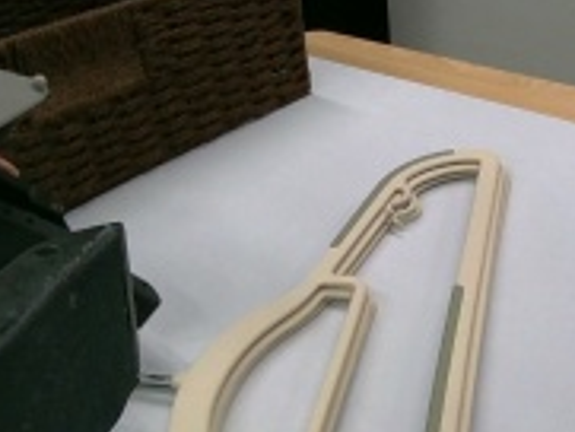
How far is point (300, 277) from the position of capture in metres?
0.389

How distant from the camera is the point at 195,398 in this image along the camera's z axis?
0.320 m

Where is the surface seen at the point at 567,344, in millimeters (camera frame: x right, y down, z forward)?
(130, 60, 309)

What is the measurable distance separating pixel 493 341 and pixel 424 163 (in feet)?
0.509

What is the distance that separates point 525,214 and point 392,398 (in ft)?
0.511

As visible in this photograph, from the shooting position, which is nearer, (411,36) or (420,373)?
(420,373)

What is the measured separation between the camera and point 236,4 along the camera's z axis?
0.518 meters

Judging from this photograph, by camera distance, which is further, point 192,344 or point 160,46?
point 160,46

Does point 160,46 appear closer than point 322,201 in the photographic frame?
No

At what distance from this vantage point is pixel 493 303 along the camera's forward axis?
1.121 feet

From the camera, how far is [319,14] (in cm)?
164.5

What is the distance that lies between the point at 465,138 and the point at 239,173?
163 millimetres

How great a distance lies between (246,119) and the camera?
560 mm

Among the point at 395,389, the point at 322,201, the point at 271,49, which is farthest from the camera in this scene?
the point at 271,49

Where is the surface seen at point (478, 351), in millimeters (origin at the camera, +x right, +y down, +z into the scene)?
(89, 63, 313)

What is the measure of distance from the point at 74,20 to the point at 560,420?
1.187 ft

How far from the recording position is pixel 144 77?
1.617 ft

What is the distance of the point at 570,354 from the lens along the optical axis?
0.997ft

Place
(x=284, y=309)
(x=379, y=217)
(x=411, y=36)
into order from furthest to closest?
1. (x=411, y=36)
2. (x=379, y=217)
3. (x=284, y=309)

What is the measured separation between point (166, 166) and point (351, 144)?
13.7 centimetres

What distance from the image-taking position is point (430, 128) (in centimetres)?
50.5

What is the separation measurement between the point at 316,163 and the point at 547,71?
1316 millimetres

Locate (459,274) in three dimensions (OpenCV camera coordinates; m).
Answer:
(0.090, 0.031, 0.352)
